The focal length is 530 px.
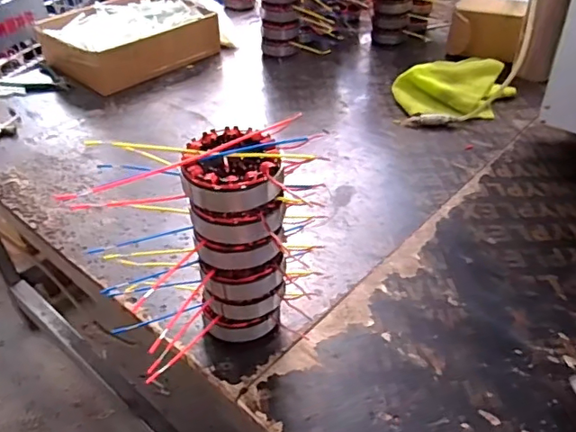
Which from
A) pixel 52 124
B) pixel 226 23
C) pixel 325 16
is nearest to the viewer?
pixel 52 124

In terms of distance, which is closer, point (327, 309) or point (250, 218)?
point (250, 218)

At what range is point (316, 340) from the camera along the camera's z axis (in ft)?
1.862

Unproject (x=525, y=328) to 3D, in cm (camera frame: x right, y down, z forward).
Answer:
(26.3, 12.5, 58.2)

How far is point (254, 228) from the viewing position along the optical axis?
474mm

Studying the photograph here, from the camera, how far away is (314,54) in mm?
1158

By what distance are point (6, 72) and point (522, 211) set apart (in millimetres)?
1502

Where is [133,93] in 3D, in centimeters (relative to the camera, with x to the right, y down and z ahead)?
(-30.5, -24.3, 104.0)

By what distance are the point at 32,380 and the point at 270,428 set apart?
0.913 meters

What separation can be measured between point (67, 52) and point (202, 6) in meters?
0.317

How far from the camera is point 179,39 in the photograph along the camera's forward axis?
1.113 m

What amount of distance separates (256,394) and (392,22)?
928 millimetres

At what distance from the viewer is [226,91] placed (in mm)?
1121

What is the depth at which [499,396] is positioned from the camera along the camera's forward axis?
20.33 inches

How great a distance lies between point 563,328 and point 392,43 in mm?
814

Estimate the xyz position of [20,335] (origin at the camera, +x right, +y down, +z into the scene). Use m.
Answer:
(-0.657, 0.293, 1.290)

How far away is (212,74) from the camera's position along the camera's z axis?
43.93 inches

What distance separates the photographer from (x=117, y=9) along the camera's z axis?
1184 millimetres

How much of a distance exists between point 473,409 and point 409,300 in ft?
0.468

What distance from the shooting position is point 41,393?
3.811 feet

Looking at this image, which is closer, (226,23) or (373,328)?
(373,328)

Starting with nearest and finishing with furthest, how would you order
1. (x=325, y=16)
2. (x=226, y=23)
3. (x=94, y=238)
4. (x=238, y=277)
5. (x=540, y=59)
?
1. (x=238, y=277)
2. (x=94, y=238)
3. (x=540, y=59)
4. (x=325, y=16)
5. (x=226, y=23)

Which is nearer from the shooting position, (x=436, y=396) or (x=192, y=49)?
(x=436, y=396)
